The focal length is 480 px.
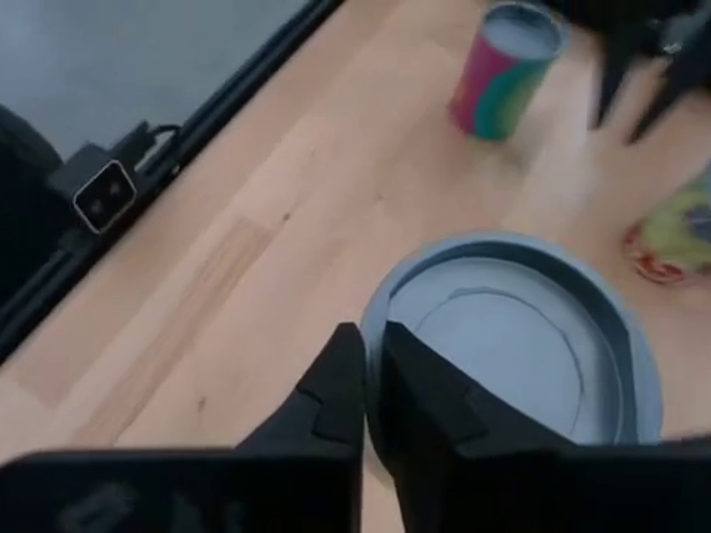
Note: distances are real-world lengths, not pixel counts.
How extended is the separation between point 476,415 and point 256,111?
1.255 ft

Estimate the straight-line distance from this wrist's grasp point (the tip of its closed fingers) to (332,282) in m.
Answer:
0.234

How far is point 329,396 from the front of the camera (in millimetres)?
69

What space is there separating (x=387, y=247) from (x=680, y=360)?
0.218 metres

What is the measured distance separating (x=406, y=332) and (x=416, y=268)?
0.084 ft

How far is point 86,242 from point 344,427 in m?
0.327

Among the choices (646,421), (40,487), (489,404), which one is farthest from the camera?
(646,421)

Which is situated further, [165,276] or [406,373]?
[165,276]

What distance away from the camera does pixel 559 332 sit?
0.396ft

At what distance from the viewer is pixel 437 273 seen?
0.122 metres

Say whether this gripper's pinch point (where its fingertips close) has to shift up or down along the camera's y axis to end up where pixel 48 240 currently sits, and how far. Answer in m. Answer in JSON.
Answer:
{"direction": "up", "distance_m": 0.037}

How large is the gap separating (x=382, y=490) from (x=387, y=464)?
0.225 metres

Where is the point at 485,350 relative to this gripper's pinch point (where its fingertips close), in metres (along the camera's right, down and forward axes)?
(0.027, 0.001, 0.006)

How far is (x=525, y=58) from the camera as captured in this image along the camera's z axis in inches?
13.62

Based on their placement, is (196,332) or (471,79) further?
(471,79)

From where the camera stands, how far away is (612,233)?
388mm

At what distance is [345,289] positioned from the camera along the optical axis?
34.2cm

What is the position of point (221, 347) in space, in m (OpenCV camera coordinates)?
(-0.089, 0.053, 0.314)

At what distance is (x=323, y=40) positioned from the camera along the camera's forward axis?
1.464ft

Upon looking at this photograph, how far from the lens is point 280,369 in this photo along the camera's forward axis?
1.024 feet

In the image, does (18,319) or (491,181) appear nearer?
(18,319)

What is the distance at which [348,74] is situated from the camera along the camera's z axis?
43.1 centimetres

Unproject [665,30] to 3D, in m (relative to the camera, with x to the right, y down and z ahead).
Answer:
(0.288, -0.220, 0.464)

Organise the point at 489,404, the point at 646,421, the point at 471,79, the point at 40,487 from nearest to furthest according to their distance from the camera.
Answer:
the point at 40,487 → the point at 489,404 → the point at 646,421 → the point at 471,79

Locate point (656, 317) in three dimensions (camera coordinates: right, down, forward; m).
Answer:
(0.217, 0.037, 0.360)

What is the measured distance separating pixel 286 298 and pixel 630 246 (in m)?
0.262

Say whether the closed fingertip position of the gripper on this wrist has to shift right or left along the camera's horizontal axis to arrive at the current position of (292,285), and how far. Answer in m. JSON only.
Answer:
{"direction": "left", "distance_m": 0.048}
